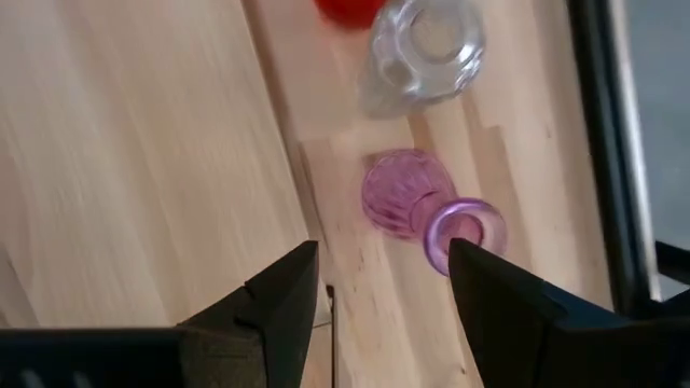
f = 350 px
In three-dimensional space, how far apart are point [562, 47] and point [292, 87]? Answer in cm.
21.5
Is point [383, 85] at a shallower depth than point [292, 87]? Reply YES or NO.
YES
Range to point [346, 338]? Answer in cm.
30.5
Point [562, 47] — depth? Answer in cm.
27.5
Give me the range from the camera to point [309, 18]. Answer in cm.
26.2
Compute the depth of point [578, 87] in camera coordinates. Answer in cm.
28.1
